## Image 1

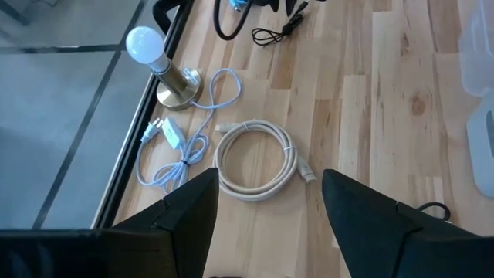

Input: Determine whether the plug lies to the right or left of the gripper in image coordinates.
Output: left
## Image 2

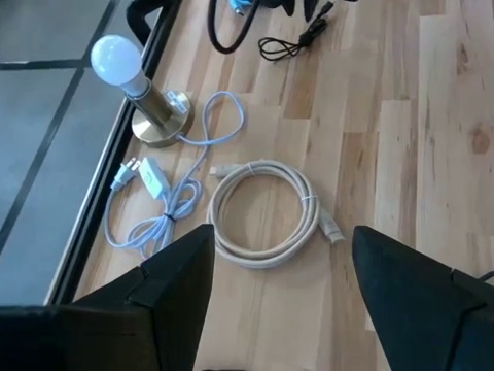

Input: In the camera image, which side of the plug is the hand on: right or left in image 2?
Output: right
